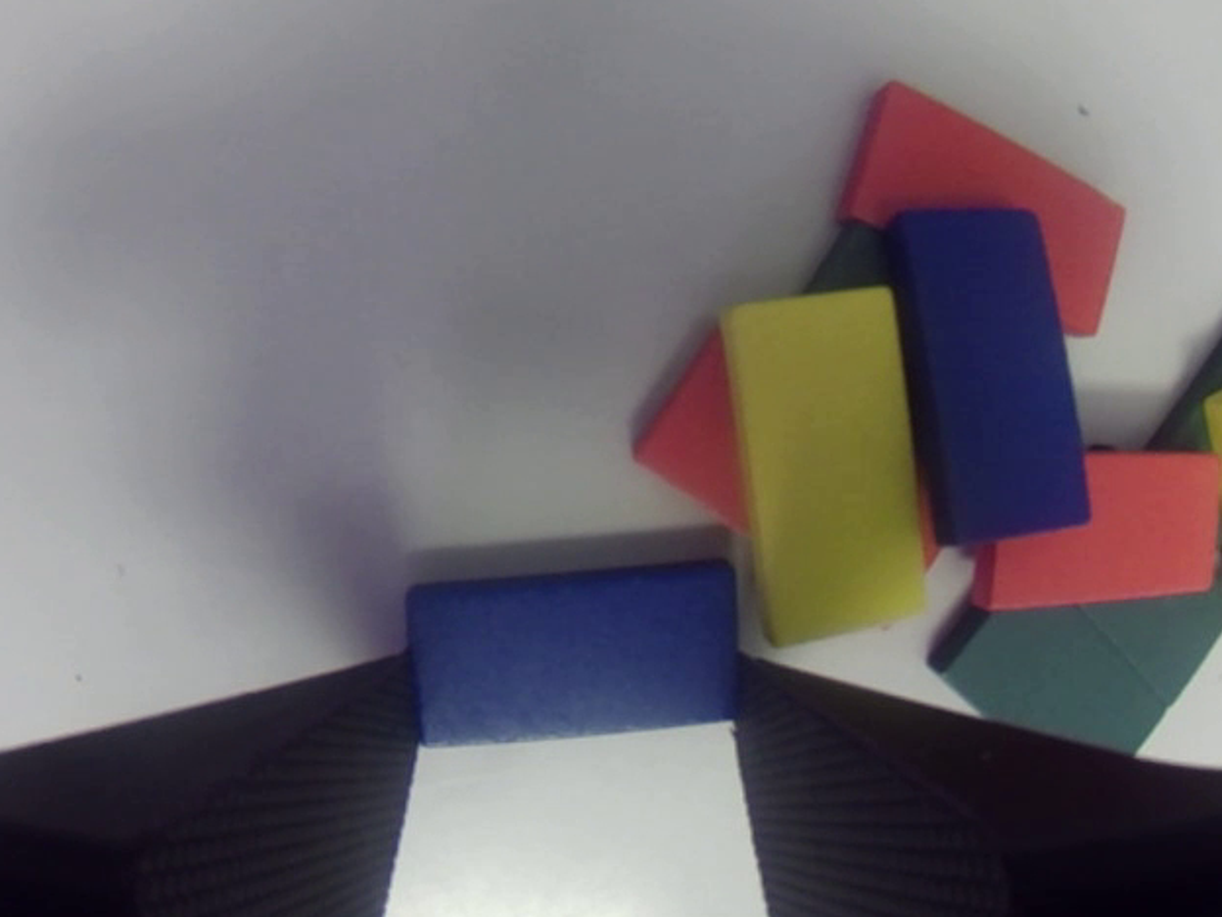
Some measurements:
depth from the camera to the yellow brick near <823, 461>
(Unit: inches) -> Around 4.2 in.
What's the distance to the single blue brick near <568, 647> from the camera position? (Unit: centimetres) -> That's 13.6 cm.
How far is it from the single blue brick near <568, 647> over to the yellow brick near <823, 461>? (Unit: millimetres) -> It comes to 53 mm.
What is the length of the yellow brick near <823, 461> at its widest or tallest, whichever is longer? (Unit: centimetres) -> 4.2 cm.
